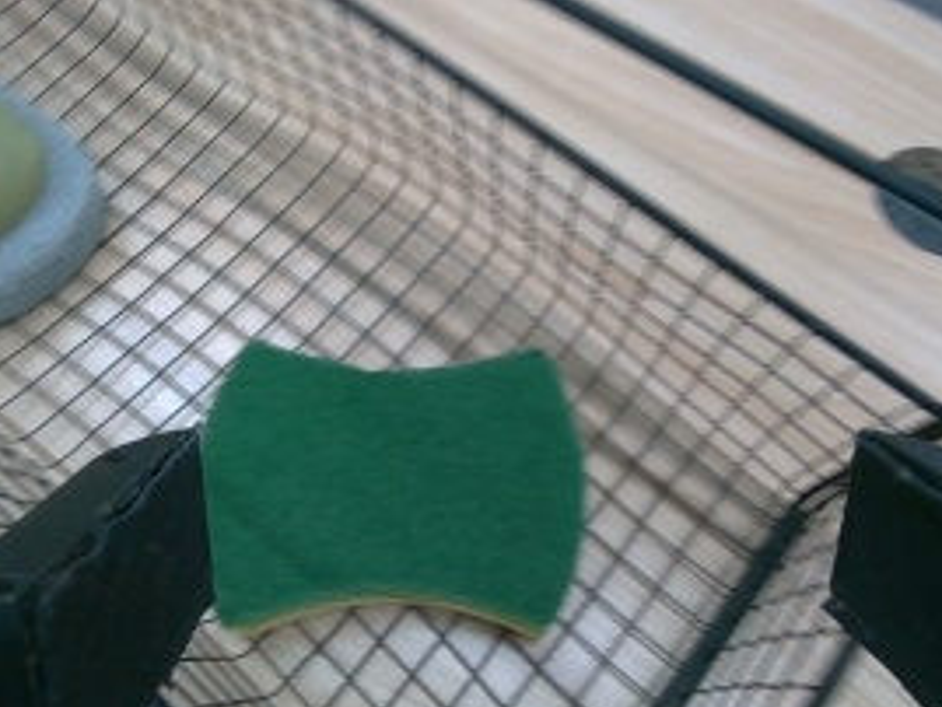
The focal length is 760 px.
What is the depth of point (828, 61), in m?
0.296
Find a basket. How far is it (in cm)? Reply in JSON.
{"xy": [362, 222], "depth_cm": 25.9}
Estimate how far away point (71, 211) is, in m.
0.234
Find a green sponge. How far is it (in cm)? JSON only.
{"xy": [393, 477], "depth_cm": 19.6}
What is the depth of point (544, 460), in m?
0.200
